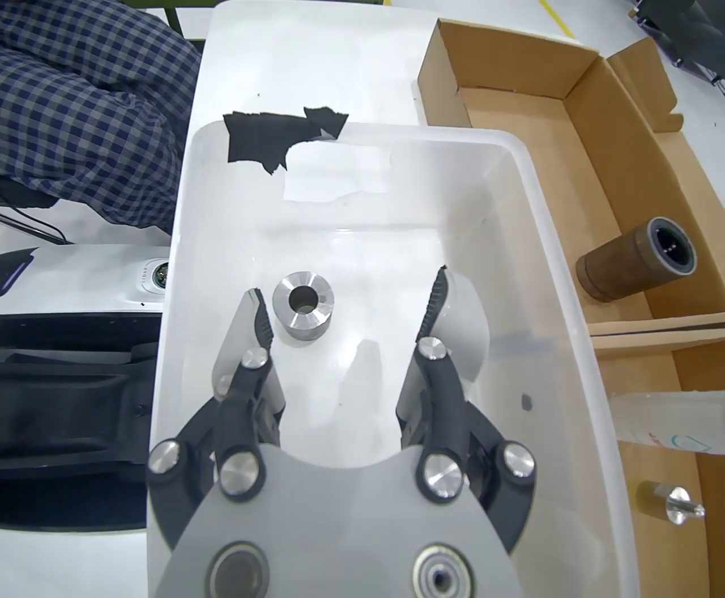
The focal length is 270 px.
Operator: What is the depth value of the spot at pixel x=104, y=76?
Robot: Maybe 15.5 inches.
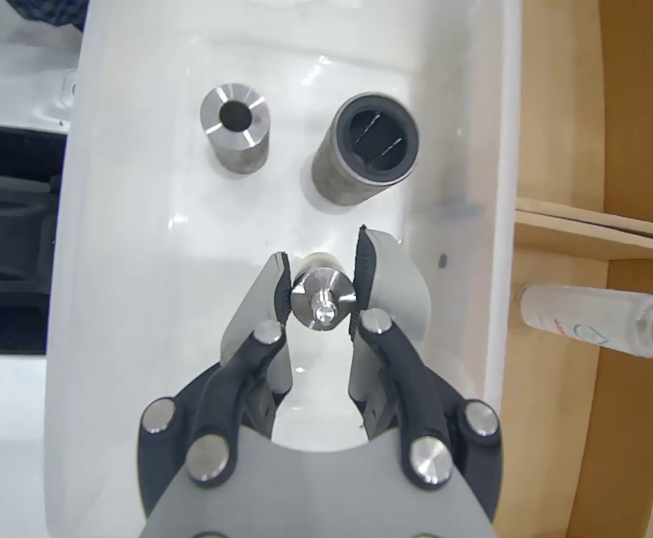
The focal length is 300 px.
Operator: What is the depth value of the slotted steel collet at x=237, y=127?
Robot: Maybe 6.8 inches.
